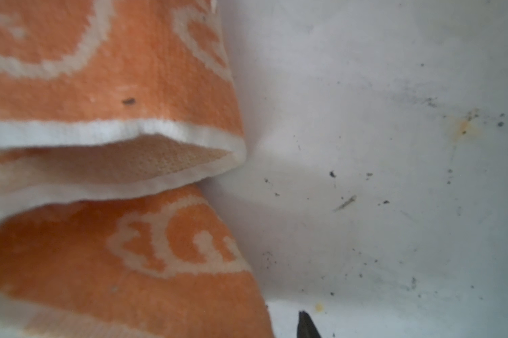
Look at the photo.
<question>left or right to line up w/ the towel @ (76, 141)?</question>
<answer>It's left for the towel @ (76, 141).</answer>
